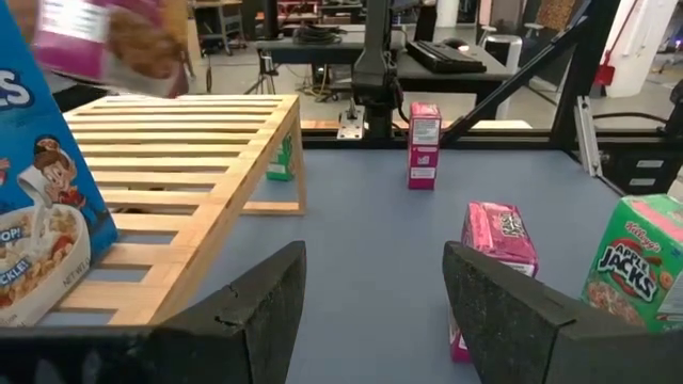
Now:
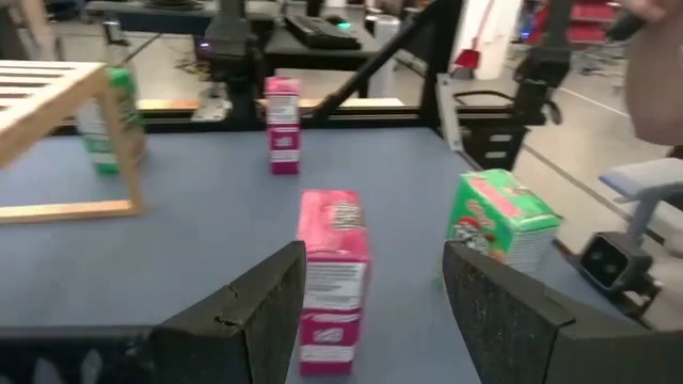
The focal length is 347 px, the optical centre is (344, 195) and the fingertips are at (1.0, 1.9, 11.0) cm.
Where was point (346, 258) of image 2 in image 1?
[516, 259]
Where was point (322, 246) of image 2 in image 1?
[494, 249]
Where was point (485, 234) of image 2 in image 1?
[646, 256]
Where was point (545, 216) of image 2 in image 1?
out of view
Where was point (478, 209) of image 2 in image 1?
[639, 232]
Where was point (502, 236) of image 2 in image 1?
[670, 259]
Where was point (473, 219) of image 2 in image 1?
[632, 241]
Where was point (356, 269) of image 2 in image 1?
[525, 269]
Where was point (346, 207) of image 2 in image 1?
[510, 218]
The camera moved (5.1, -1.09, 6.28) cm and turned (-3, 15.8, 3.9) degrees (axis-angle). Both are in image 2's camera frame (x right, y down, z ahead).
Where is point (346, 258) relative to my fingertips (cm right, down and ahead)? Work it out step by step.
In image 1: (516, 259)
Lens distortion: small
Corrected for the turn = (516, 259) rotated by (3, -15.8, -3.9) degrees = (411, 228)
Parallax in x = 411 - 346 = 65 px
Pixels from centre = 411 - 344 = 67 px
Depth = (focal length × move right - pixels from centre × move ahead) / parallax = (347 × 5.1 - 67 × 6.28) / 65 = (1769.7 - 420.76) / 65 = 1348.94 / 65 = 20.8 cm
Right of the camera = (x - centre x) × depth / focal length = (346 - 344) × 20.8 / 347 = 0.1 cm
Down from the camera = (y - centre y) × depth / focal length = (258 - 195) × 20.8 / 347 = 3.8 cm
From the fingertips = (right, down, depth) - fingertips = (0.1, 3.8, 20.8) - (1.0, 1.9, 11.0) = (-0.9, 1.9, 9.8) cm
Is that point where the fingertips would close? no
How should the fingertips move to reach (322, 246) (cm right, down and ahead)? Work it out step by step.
In image 1: (494, 249)
Lens distortion: small
Corrected for the turn = (494, 249) rotated by (3, -15.8, -3.9) degrees = (392, 221)
Parallax in x = 392 - 322 = 70 px
Pixels from centre = 392 - 344 = 48 px
Depth = (focal length × move right - pixels from centre × move ahead) / parallax = (347 × 5.1 - 48 × 6.28) / 70 = (1769.7 - 301.44) / 70 = 1468.26 / 70 = 21.0 cm
Right of the camera = (x - centre x) × depth / focal length = (322 - 344) × 21.0 / 347 = -1.3 cm
Down from the camera = (y - centre y) × depth / focal length = (246 - 195) × 21.0 / 347 = 3.1 cm
From the fingertips = (right, down, depth) - fingertips = (-1.3, 3.1, 21.0) - (1.0, 1.9, 11.0) = (-2.3, 1.2, 10.0) cm
Is that point where the fingertips would close? no
